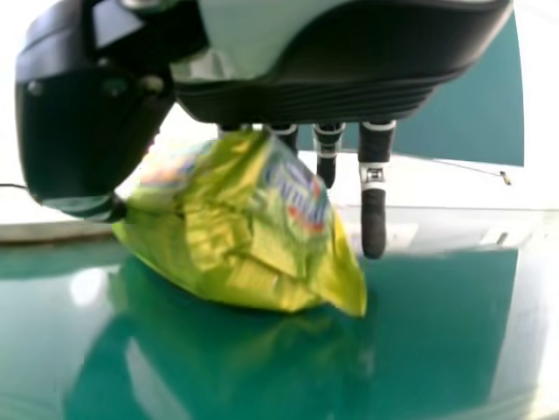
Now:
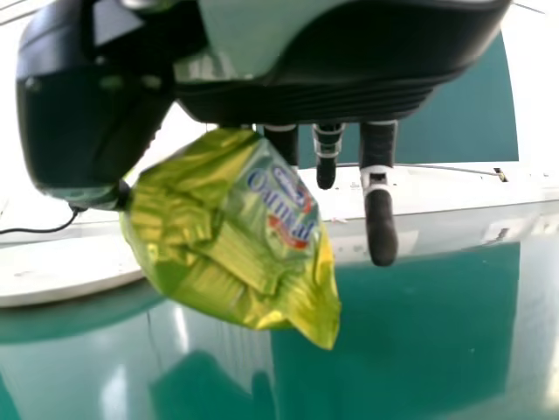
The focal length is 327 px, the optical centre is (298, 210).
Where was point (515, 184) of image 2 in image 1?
[519, 188]
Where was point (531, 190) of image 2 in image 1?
[533, 196]
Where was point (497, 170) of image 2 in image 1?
[502, 173]
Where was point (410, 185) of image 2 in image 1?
[413, 177]
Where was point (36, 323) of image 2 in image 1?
[7, 259]
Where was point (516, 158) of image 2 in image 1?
[521, 163]
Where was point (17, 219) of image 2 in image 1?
[11, 177]
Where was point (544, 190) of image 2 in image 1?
[546, 198]
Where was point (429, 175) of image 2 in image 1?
[432, 170]
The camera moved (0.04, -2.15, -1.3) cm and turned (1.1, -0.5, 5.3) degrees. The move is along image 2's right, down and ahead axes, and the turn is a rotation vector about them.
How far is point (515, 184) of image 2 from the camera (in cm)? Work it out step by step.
Match in image 1: (519, 188)
Lens distortion: too large to triangulate
Depth by eye ≈ 63.8 cm
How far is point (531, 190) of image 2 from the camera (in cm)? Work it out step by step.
Match in image 1: (533, 196)
Lens distortion: too large to triangulate
Depth by eye ≈ 63.3 cm
